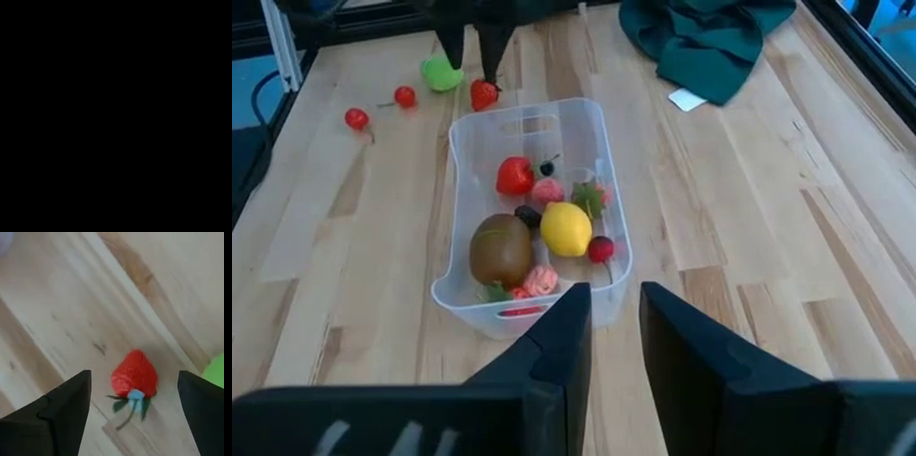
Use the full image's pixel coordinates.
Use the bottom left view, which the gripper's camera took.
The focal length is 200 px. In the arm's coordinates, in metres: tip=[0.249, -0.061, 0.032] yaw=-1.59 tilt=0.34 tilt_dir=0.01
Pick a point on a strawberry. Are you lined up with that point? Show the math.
Strawberry: at (133, 375)
Going straight down, the gripper lands at: (137, 376)
Offset right in the picture ≈ -0.003 m
Offset up in the picture ≈ 0.001 m
Picture right, in the arm's axes = (cos(yaw), sin(yaw)) = (cos(-1.59), sin(-1.59)) = (-0.019, -1.000)
Picture up, in the arm's axes = (-sin(yaw), cos(yaw)) = (1.000, -0.019)
Move = offset right · picture right + offset up · picture up = -0.003 · (-0.019, -1.000) + 0.001 · (1.000, -0.019) = (0.001, 0.003) m
Target = tip + move = (0.249, -0.061) + (0.001, 0.003) = (0.250, -0.058) m
Length of the move = √(0.001² + 0.003²) = 0.003 m
Lined up (within 0.02 m)? 0.003 < 0.02, so yes
